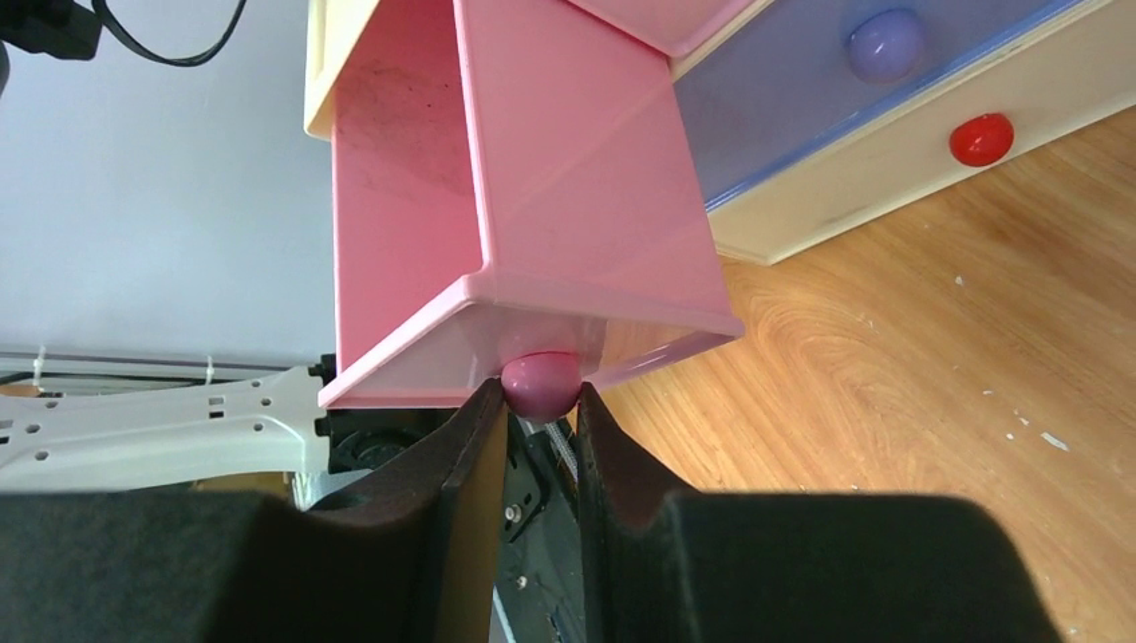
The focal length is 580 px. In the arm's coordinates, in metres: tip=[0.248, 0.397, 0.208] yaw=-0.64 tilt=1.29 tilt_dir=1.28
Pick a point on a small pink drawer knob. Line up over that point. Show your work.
Small pink drawer knob: pixel (541, 382)
Where the gripper would land: (539, 393)
Offset right in the picture ≈ 0.014 m
Offset up in the picture ≈ 0.000 m
Picture right, in the arm's axes = (cos(yaw), sin(yaw)) = (cos(-0.64), sin(-0.64)) = (0.802, -0.597)
Picture up, in the arm's axes = (-sin(yaw), cos(yaw)) = (0.597, 0.802)
Move = offset right × picture right + offset up × picture up = 0.014 × (0.802, -0.597) + 0.000 × (0.597, 0.802) = (0.011, -0.008) m
Target = tip + move = (0.248, 0.397) + (0.011, -0.008) = (0.259, 0.389) m
Distance to move = √(0.011² + (-0.008)²) = 0.014 m
Lined up to begin with (within 0.02 m)? 0.014 < 0.02, so yes
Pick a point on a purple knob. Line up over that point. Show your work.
Purple knob: pixel (886, 43)
Where the gripper would land: (539, 393)
Offset right in the picture ≈ 0.074 m
Offset up in the picture ≈ 0.093 m
Picture right, in the arm's axes = (cos(yaw), sin(yaw)) = (cos(-0.64), sin(-0.64)) = (0.802, -0.597)
Picture up, in the arm's axes = (-sin(yaw), cos(yaw)) = (0.597, 0.802)
Move = offset right × picture right + offset up × picture up = 0.074 × (0.802, -0.597) + 0.093 × (0.597, 0.802) = (0.115, 0.030) m
Target = tip + move = (0.248, 0.397) + (0.115, 0.030) = (0.363, 0.427) m
Distance to move = √(0.115² + 0.030²) = 0.119 m
Lined up to begin with (within 0.02 m)? 0.119 ≥ 0.02, so no
